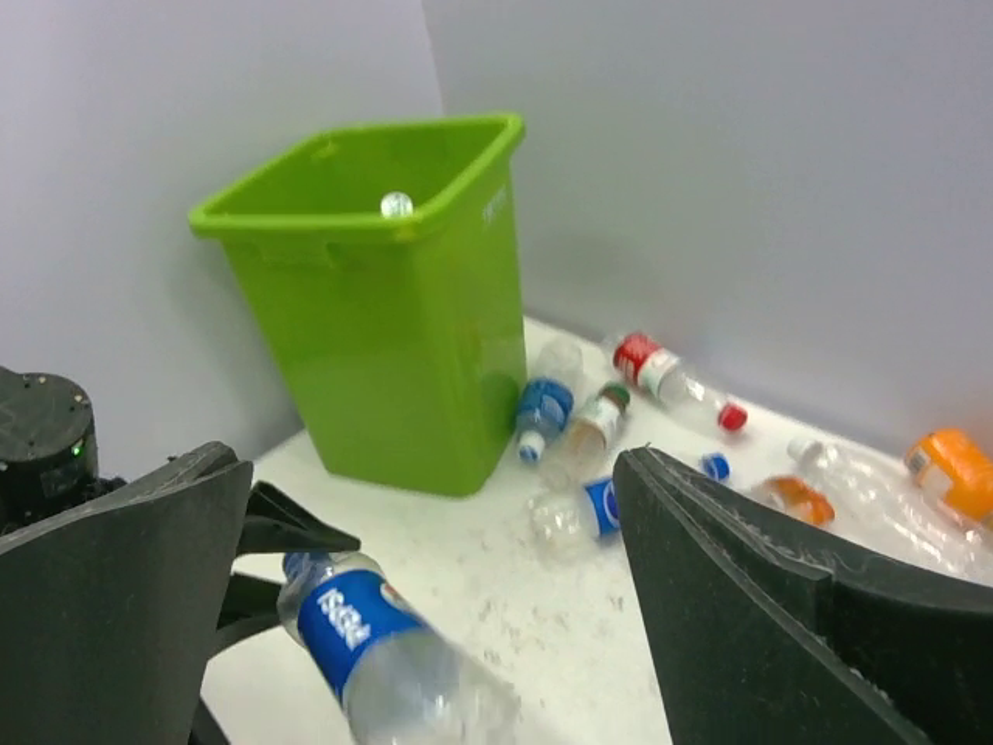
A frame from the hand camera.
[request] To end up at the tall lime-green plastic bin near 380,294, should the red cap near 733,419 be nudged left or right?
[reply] left
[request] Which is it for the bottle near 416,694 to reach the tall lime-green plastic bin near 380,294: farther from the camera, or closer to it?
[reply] farther
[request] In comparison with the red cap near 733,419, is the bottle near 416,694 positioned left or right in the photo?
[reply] left
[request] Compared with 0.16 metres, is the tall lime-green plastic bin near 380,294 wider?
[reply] yes
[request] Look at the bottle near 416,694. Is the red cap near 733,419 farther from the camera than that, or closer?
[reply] farther
